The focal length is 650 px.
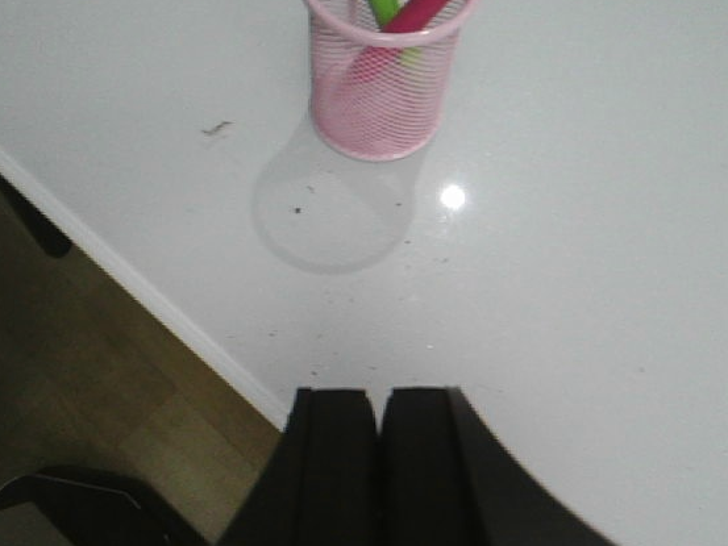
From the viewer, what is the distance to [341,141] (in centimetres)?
37.6

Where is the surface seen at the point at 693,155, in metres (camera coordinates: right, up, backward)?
(0.201, 0.072, -0.396)

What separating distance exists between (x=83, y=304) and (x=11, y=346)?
0.455ft

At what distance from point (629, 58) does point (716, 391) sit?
224 millimetres

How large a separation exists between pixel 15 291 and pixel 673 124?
1.18m

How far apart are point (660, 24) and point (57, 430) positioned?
3.557ft

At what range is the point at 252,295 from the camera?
343 millimetres

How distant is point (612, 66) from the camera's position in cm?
42.5

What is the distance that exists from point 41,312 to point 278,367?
1042 millimetres

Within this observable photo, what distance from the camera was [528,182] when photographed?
1.254 feet

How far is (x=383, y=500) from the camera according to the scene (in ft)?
0.29

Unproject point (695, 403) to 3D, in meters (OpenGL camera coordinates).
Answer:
(0.167, -0.065, -0.329)

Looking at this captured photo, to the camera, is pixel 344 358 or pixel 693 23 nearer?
pixel 344 358

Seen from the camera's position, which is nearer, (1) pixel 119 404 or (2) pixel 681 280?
(2) pixel 681 280

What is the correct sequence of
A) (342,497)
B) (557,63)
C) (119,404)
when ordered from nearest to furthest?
(342,497) < (557,63) < (119,404)

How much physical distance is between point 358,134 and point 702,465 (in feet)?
0.80

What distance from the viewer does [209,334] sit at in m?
0.33

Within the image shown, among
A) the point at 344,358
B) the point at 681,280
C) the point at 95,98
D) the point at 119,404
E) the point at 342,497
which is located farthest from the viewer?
the point at 119,404

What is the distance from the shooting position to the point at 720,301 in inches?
13.92

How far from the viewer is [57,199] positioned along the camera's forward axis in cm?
36.1

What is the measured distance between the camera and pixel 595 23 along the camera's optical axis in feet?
1.45

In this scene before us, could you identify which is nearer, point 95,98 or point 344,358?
point 344,358

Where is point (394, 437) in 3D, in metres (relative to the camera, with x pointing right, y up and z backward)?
(0.005, -0.025, -0.100)
